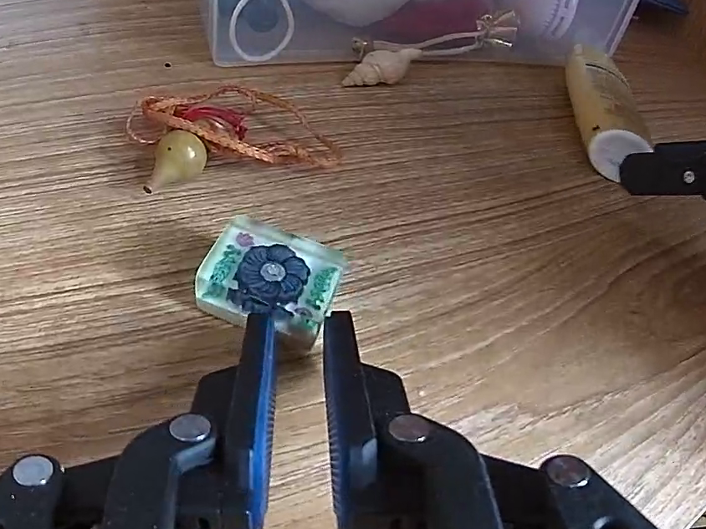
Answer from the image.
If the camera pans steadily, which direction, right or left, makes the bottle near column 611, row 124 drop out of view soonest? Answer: Left
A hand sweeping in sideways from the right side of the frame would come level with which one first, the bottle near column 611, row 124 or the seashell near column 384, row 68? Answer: The bottle
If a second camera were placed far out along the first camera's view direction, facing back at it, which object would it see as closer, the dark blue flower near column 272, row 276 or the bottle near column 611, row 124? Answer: The bottle
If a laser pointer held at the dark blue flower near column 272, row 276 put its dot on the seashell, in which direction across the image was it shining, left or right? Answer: Right
